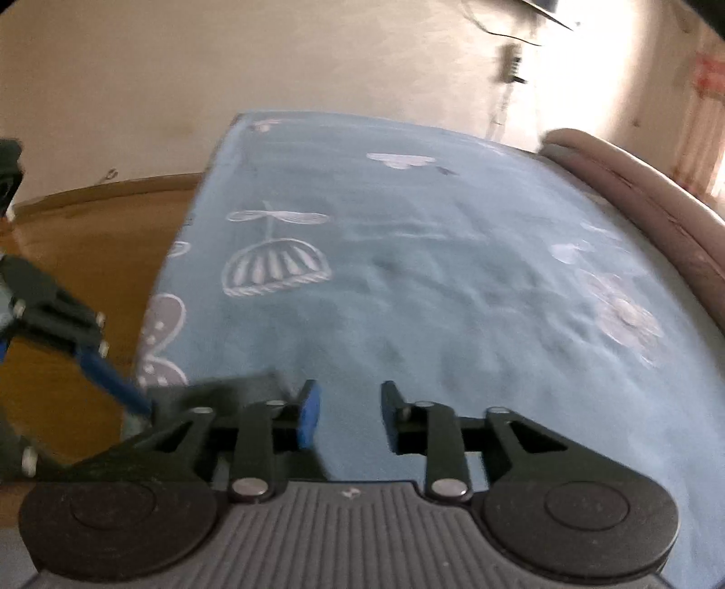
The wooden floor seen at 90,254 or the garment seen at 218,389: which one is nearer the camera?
garment

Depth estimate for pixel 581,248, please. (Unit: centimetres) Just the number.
45

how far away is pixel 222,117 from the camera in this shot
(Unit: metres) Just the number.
1.13

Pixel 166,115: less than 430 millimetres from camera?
No.

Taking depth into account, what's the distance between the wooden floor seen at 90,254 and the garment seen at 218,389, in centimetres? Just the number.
118

